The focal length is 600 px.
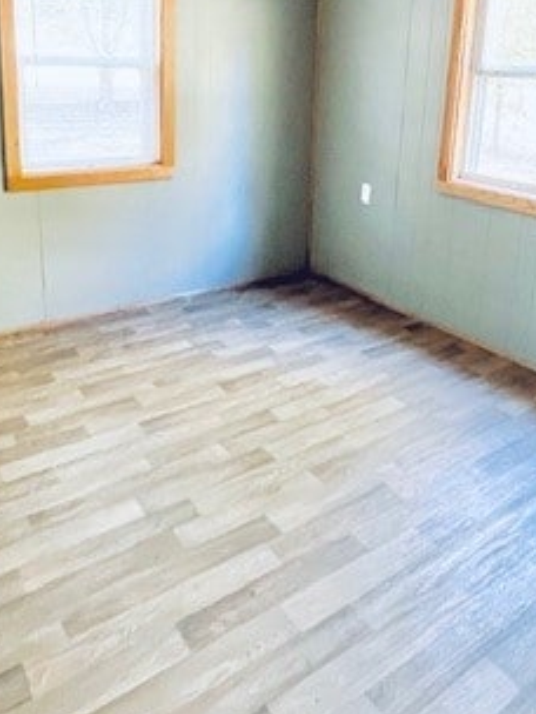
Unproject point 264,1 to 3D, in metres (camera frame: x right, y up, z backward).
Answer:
(-0.02, 2.30, -3.45)

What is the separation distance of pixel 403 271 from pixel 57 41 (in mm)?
2425

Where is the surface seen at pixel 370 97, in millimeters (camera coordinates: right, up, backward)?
(660, 1665, -3563)

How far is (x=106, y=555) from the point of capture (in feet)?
6.81

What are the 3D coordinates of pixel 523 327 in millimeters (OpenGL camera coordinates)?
(1319, 190, -3180)

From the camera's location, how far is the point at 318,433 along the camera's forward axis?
2669mm

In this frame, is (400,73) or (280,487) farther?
(400,73)

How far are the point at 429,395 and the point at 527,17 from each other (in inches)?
76.6

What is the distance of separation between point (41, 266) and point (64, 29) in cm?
132

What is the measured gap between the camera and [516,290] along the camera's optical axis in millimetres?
3146

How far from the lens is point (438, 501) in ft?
7.63

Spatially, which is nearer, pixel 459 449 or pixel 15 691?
pixel 15 691

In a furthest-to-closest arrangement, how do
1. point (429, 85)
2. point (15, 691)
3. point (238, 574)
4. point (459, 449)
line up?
point (429, 85)
point (459, 449)
point (238, 574)
point (15, 691)

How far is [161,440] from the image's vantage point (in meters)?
2.60

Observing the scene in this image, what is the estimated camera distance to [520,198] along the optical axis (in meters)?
2.96

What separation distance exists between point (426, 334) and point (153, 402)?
1635 mm

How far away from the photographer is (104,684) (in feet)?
5.65

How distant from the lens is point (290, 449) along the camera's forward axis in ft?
8.43

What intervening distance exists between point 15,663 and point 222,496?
30.6 inches

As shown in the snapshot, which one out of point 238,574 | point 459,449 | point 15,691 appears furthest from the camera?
point 459,449

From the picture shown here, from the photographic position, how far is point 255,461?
8.19ft

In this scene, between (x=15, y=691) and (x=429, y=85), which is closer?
(x=15, y=691)

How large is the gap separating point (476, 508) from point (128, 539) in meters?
1.18
